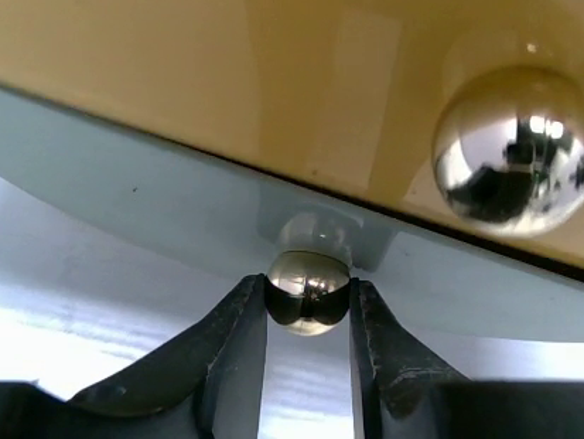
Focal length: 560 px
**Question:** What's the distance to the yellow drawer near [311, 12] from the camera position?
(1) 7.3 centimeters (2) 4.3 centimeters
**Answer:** (1) 7.3 centimeters

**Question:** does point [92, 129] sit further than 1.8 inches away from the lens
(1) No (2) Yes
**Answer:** (2) Yes

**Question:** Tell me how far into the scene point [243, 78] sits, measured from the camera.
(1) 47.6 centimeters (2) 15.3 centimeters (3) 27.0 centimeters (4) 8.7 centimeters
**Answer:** (4) 8.7 centimeters

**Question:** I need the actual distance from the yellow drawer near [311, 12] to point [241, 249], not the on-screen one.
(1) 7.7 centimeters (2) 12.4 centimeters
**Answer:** (1) 7.7 centimeters

